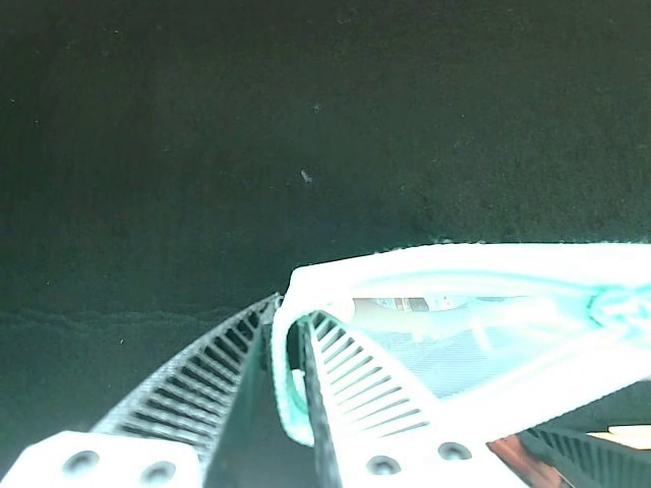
How far apart, point to point, are the spot at pixel [432, 113] and the spot at pixel [168, 342] (cm)? Digits only. -> 20.8
Depth of the spot at pixel [237, 37] from the viewer (cm)? Digits only. -> 28.0
If I'm looking through this camera, how far away is the spot at pixel [617, 134] (cm)? Digits only. -> 27.3
Report the depth value at the spot at pixel [74, 413]. Answer in cm. Digits only. -> 27.1
How far does the camera sit from the spot at pixel [178, 305] (cm)? Digits only. -> 27.4
Find the distance between the spot at pixel [250, 250] and the camera. Answer in cm. Digits only. -> 27.5
what depth is the spot at pixel [432, 113] at
Answer in cm. Digits only. -> 27.6
